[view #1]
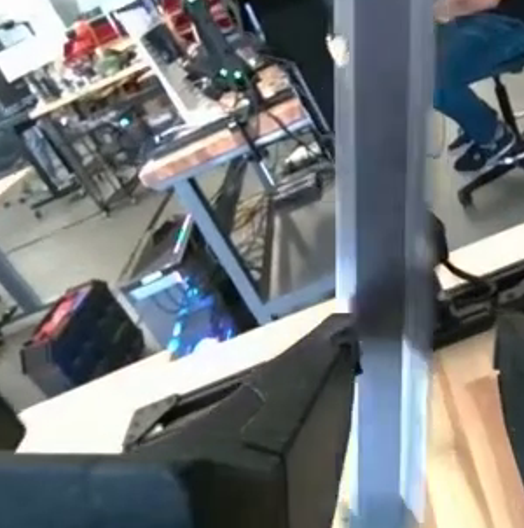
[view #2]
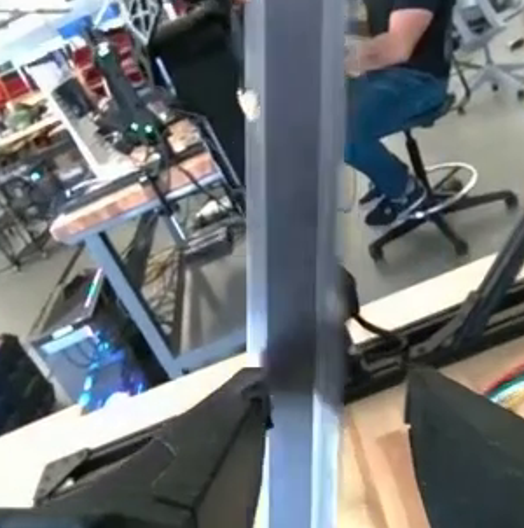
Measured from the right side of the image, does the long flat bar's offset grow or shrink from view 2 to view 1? Shrink.
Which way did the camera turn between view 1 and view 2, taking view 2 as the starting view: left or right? Left.
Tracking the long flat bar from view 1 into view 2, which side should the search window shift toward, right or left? Left.
